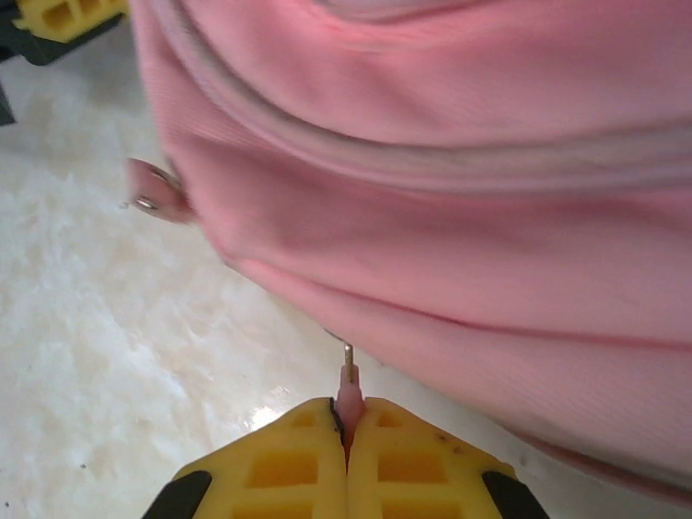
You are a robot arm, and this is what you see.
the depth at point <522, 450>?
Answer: By my estimate, point <522, 450> is 12.5 cm from the camera.
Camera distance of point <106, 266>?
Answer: Point <106, 266> lies at roughly 20.1 cm from the camera.
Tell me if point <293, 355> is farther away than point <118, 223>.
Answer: Nope.
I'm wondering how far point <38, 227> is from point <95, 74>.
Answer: A straight line from point <95, 74> to point <38, 227> would be 8.7 cm long.
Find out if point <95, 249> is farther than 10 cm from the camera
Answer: Yep.
